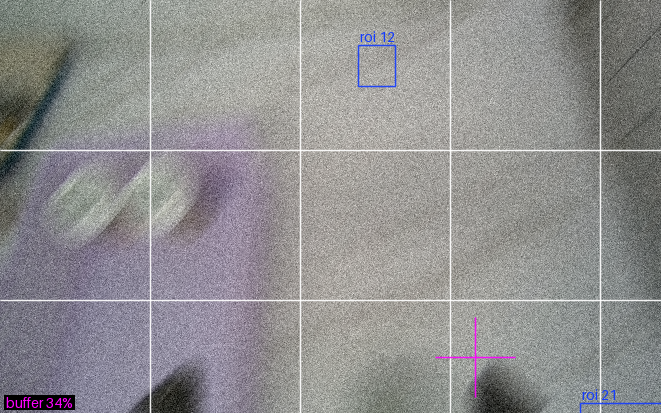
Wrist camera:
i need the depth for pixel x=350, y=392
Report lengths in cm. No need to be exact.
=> about 28 cm
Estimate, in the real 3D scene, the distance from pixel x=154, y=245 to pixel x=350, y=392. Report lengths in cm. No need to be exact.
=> about 29 cm
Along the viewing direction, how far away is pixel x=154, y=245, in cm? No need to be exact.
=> about 37 cm
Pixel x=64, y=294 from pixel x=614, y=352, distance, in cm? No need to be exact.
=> about 59 cm
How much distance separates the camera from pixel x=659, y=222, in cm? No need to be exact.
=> about 33 cm
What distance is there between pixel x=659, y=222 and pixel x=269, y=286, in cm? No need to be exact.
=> about 46 cm
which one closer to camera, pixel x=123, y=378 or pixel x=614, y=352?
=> pixel x=614, y=352
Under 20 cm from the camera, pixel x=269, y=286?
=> no
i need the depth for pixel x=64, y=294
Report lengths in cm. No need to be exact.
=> about 35 cm
